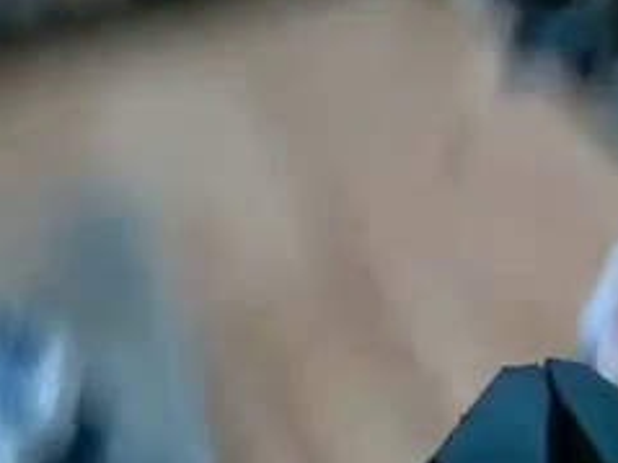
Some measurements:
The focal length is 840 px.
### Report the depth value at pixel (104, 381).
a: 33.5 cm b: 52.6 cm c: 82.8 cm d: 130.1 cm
a

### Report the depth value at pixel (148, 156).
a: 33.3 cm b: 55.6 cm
b

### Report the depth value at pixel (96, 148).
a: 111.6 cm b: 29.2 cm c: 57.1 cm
c

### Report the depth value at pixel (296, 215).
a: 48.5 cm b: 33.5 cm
a

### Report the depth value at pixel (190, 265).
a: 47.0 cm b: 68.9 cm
a

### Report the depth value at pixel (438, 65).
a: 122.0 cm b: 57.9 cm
b

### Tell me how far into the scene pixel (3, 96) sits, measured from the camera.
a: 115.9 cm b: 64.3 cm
b

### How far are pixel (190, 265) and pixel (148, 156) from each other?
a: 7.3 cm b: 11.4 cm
b

